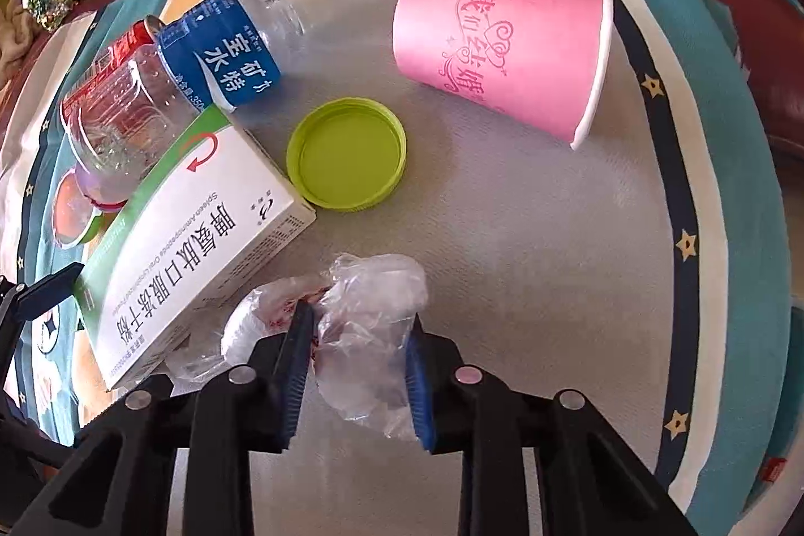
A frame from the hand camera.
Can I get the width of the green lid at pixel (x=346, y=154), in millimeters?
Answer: approximately 57 millimeters
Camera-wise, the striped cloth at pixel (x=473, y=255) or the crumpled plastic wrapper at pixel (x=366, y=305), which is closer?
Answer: the crumpled plastic wrapper
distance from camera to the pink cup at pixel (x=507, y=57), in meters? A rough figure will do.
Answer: approximately 0.10 meters
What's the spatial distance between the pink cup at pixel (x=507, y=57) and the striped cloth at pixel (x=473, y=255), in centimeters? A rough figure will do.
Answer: approximately 8 centimeters
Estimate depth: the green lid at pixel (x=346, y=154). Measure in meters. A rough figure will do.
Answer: approximately 0.16 meters
